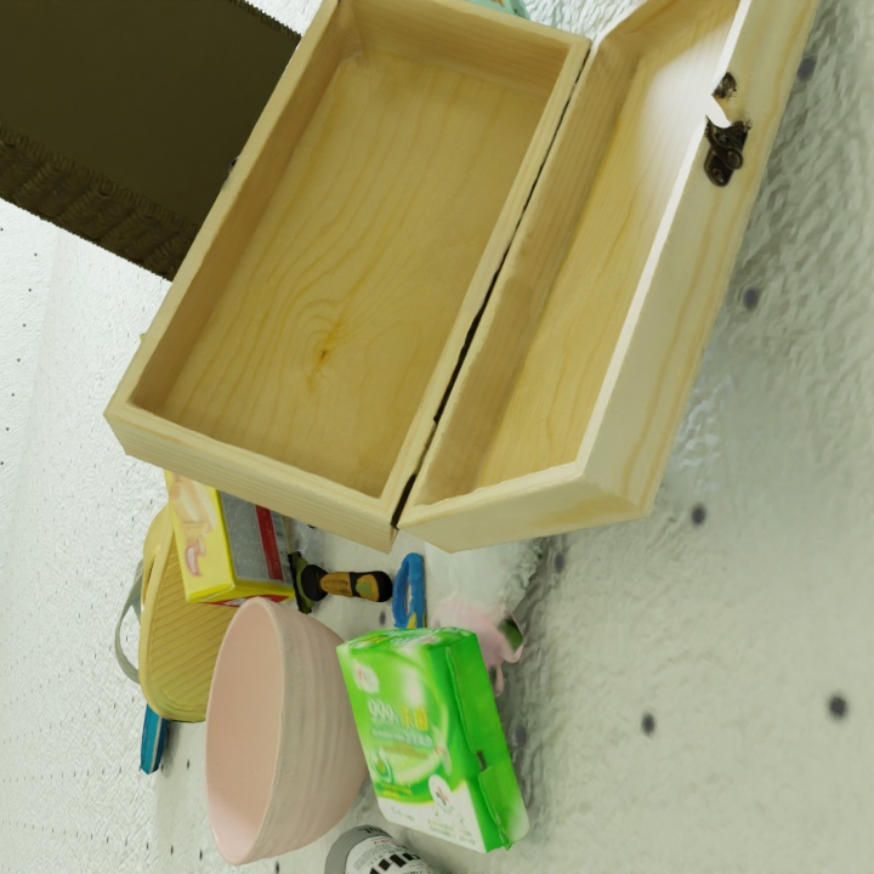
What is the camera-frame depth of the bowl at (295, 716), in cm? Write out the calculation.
Opposite edges: (250, 599), (297, 849)
Physical span across the line of sight ≈ 15.2 cm
Apparent span = √((297 - 250)² + (849 - 599)²) = 254 px
Focal length ≈ 1110 px
Distance from the camera = focal length × physical span / apparent span = 1110 × 15.2 / 254 = 66.4 cm
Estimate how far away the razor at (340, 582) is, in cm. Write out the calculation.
Opposite edges: (294, 594), (393, 580)
Physical span across the line of sight ≈ 6.3 cm
Apparent span = √((393 - 294)² + (594 - 580)²) = 100 px
Distance from the camera = focal length × physical span / apparent span = 1110 × 6.3 / 100 = 69.9 cm
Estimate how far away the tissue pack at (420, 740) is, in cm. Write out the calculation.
Opposite edges: (407, 628), (470, 850)
Physical span across the line of sight ≈ 10.8 cm
Apparent span = √((470 - 407)² + (850 - 628)²) = 231 px
Distance from the camera = focal length × physical span / apparent span = 1110 × 10.8 / 231 = 51.9 cm
